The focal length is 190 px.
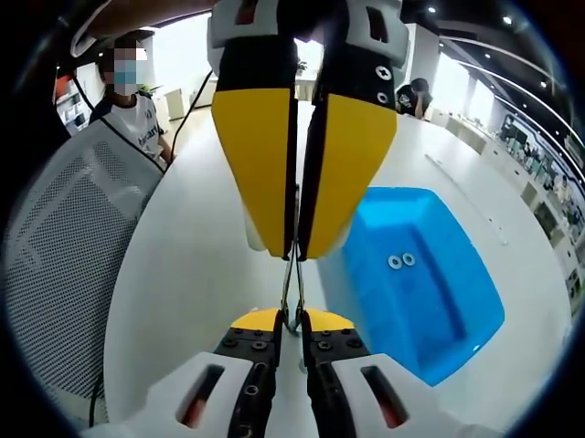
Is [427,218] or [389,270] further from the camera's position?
[427,218]

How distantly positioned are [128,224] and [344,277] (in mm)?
280

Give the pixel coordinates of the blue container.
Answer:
(452, 309)

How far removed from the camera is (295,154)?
4.8 centimetres

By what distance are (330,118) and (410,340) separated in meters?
0.169

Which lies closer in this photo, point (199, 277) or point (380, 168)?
point (199, 277)

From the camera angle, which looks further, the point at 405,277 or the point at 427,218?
the point at 427,218

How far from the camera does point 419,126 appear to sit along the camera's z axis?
61.9cm

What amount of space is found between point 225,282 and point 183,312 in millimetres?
48

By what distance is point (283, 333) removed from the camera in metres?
0.128

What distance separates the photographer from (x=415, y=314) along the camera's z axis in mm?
133

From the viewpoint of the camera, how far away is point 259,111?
42 millimetres

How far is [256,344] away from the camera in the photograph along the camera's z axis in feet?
0.220

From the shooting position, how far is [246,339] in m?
0.071

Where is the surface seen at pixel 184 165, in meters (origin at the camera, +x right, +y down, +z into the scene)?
(-0.194, -0.102, 0.291)

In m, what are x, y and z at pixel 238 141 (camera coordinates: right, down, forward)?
(-0.014, -0.021, 0.044)

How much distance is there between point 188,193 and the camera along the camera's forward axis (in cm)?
23.6

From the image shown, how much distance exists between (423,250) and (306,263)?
134mm

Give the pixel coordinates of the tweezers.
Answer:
[292, 278]
